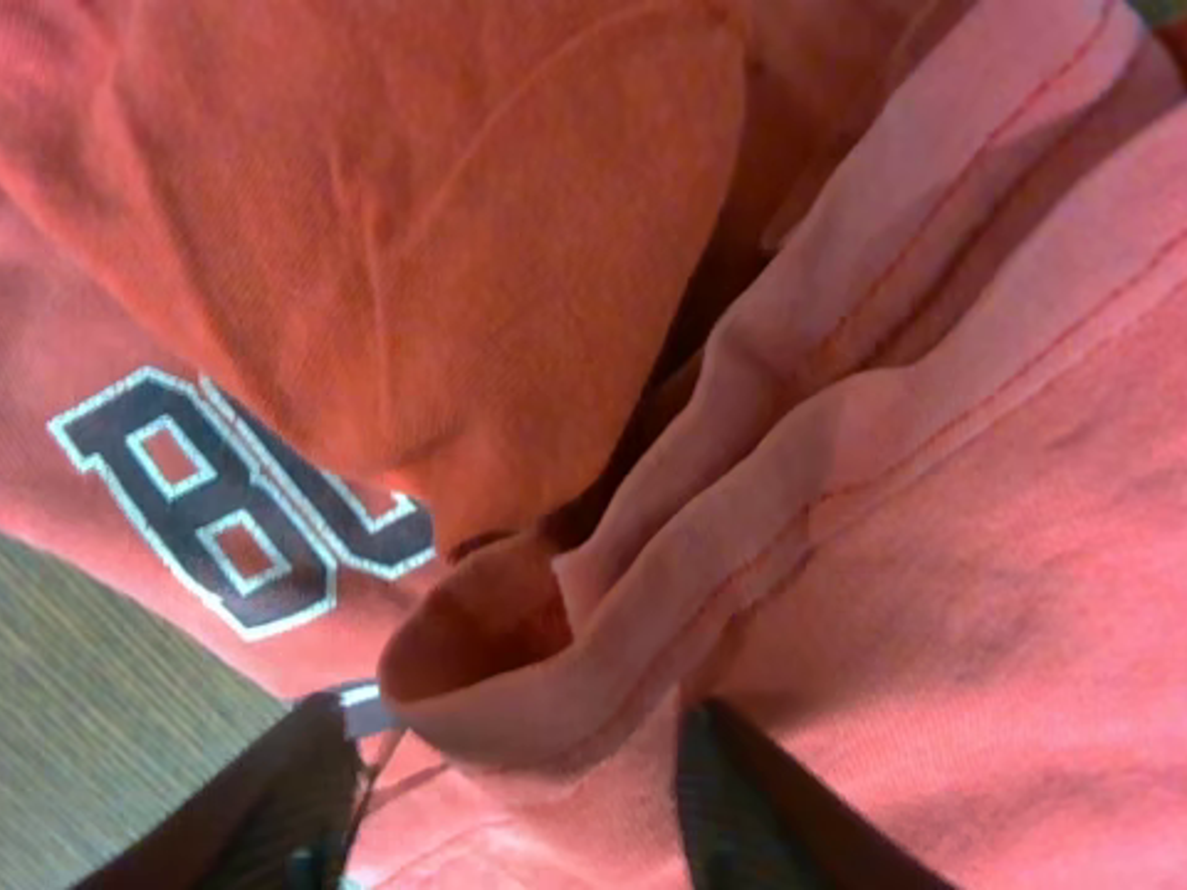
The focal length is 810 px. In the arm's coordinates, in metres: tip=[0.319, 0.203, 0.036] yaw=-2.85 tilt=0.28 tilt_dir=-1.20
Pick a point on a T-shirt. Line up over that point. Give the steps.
T-shirt: pixel (945, 547)
Going straight down, the gripper lands at: (510, 737)
Error right in the image ≈ 0.053 m
Error up in the image ≈ 0.023 m
Image right, in the arm's axes = (cos(yaw), sin(yaw)) = (cos(-2.85), sin(-2.85)) = (-0.958, -0.287)
Image up, in the arm's axes = (-sin(yaw), cos(yaw)) = (0.287, -0.958)
Move = error right × image right + error up × image up = 0.053 × (-0.958, -0.287) + 0.023 × (0.287, -0.958) = (-0.044, -0.037) m
Target = tip + move = (0.319, 0.203) + (-0.044, -0.037) = (0.275, 0.166) m
Distance to move = √((-0.044)² + (-0.037)²) = 0.057 m
Lined up before the move (within 0.02 m)? 0.057 ≥ 0.02, so no
